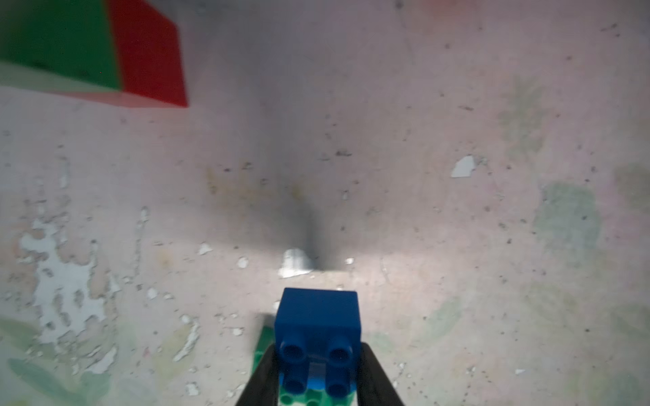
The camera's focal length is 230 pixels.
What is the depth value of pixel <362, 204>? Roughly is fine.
Approx. 119 millimeters.
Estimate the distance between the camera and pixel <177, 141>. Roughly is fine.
Approx. 113 millimeters.
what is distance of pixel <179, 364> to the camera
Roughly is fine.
Approx. 157 millimeters.
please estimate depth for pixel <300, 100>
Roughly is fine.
Approx. 106 millimeters.
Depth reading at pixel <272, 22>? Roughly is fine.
Approx. 97 millimeters.
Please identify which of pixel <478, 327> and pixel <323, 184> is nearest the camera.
Pixel <323, 184>.
